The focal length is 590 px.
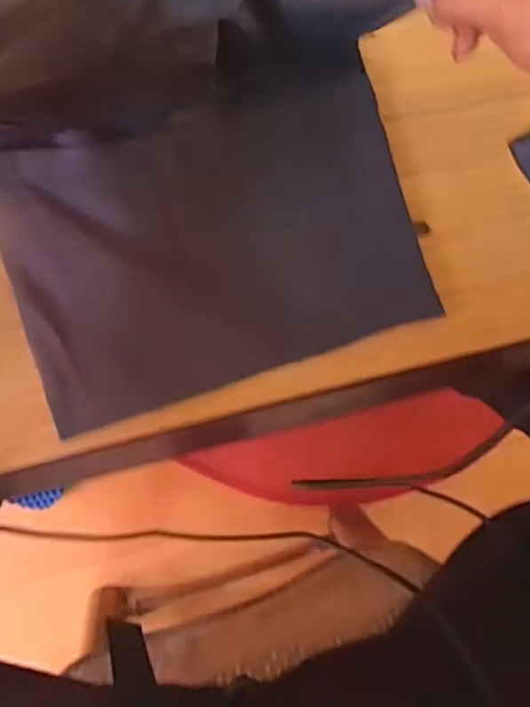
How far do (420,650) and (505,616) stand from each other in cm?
6.5

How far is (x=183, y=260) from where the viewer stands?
44.9 centimetres

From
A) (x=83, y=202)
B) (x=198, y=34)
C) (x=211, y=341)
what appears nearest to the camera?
(x=198, y=34)

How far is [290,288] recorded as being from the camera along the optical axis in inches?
18.30

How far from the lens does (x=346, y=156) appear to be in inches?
17.40

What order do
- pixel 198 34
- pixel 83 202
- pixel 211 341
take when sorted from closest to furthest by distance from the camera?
pixel 198 34, pixel 83 202, pixel 211 341

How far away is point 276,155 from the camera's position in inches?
17.19

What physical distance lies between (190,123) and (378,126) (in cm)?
14.9

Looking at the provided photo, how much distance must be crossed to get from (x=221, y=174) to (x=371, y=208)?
0.394 ft

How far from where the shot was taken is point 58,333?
1.379 ft

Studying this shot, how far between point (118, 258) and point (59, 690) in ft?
0.953

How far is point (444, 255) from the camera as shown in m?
0.482

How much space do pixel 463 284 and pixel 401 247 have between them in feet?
0.212

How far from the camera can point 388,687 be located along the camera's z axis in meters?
0.476

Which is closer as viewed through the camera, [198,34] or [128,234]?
[198,34]

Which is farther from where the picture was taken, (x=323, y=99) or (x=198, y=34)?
(x=323, y=99)

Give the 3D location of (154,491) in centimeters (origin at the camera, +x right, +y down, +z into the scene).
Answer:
(-14.2, 16.4, 81.1)

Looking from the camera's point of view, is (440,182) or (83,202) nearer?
(83,202)

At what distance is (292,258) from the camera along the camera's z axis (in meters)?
0.460

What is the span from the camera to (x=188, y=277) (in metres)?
0.452

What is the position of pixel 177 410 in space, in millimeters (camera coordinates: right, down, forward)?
(-66, 36, 463)

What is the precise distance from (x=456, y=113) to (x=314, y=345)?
0.212m

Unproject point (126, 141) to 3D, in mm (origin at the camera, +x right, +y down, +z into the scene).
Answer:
(-103, -158, 413)
